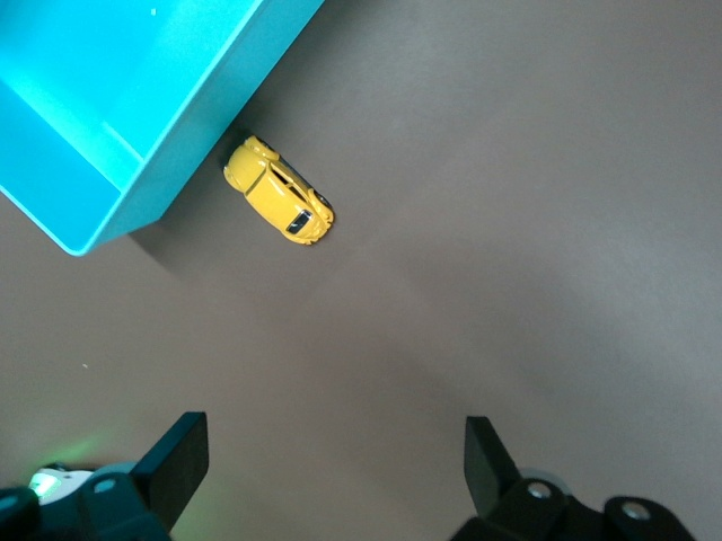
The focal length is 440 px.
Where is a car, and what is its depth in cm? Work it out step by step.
Pixel: (276, 206)
Edge pixels: (233, 149), (322, 236)
Span in pixels = √((322 − 233)² + (236 − 149)²) = 124 px
True span ≈ 10.7 cm
Depth = focal length × true span ÷ span in pixels = 440 × 10.7 ÷ 124 = 38.0 cm
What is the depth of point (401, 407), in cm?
44.0
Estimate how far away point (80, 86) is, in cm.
40.3
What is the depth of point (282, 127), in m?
0.38
